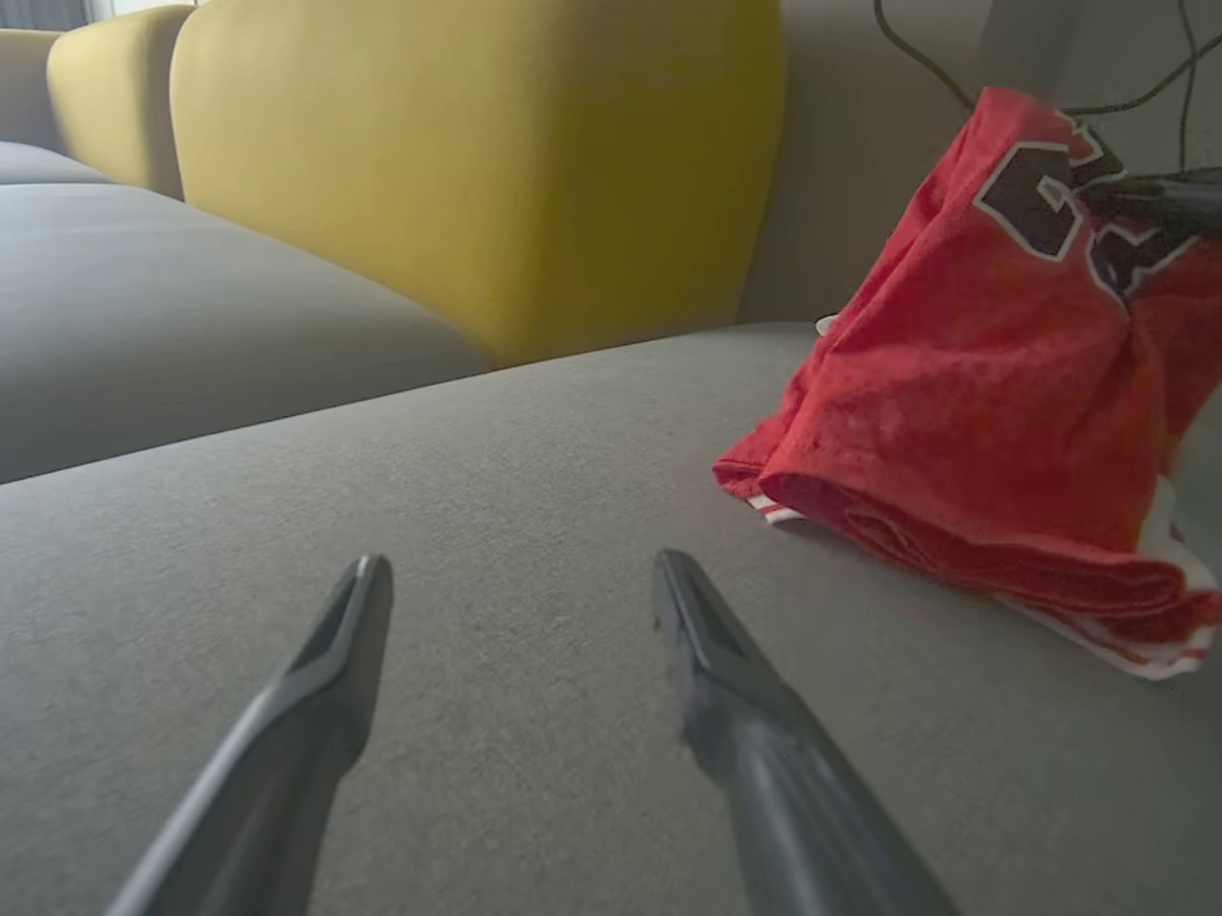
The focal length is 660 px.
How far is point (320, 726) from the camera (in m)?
0.073
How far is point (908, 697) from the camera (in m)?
0.200
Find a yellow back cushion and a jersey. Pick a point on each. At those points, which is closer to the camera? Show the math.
Yellow back cushion: pixel (478, 151), depth ≈ 61.1 cm
Jersey: pixel (993, 394), depth ≈ 23.8 cm
Comparison: 23.8 < 61.1
Answer: jersey
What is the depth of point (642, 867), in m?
0.149
